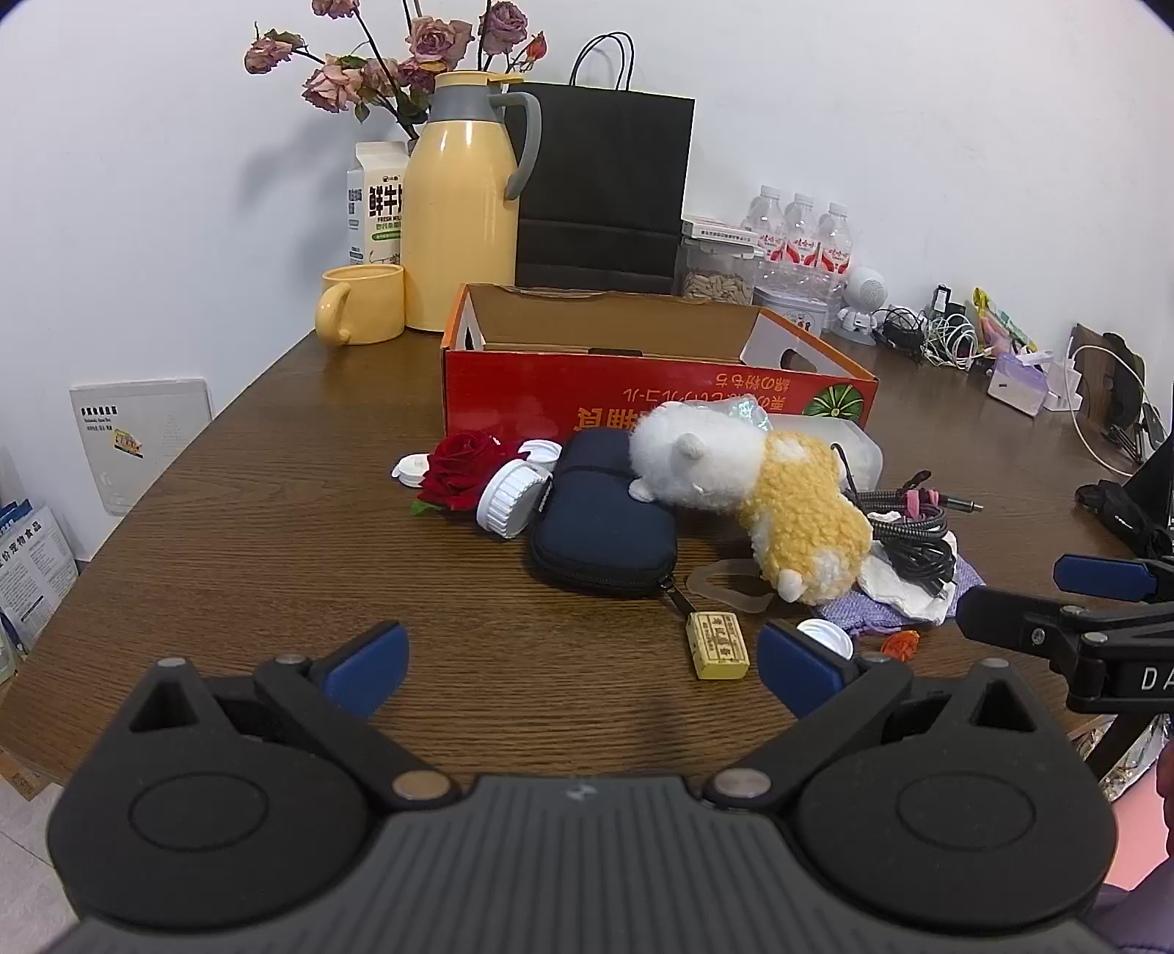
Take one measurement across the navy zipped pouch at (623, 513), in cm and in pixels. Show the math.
Actual size ≈ 6.7 cm
Edge pixels: (544, 500), (675, 522)
Size in pixels = sqrt((675 - 544)^2 + (522 - 500)^2) = 133 px
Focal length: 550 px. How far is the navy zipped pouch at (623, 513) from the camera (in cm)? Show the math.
Distance = focal length * actual size / size in pixels = 550 * 6.7 / 133 = 27.7 cm
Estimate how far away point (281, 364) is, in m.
0.50
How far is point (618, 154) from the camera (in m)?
0.63
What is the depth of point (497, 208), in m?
0.55
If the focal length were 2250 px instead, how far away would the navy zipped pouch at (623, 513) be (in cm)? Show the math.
Distance = focal length * actual size / size in pixels = 2250 * 6.7 / 133 = 113.3 cm
